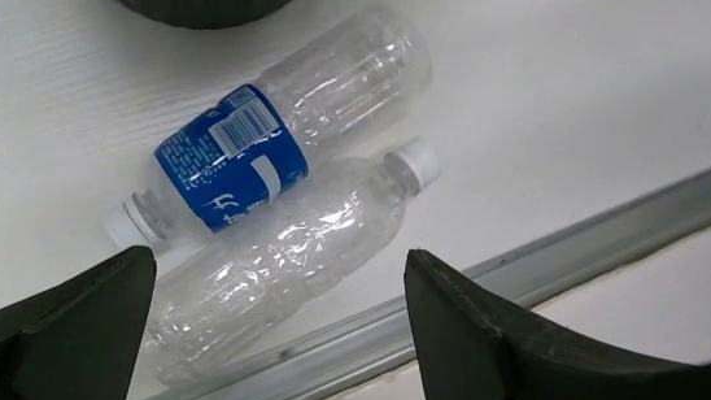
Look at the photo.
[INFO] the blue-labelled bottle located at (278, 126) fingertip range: 13.9 cm
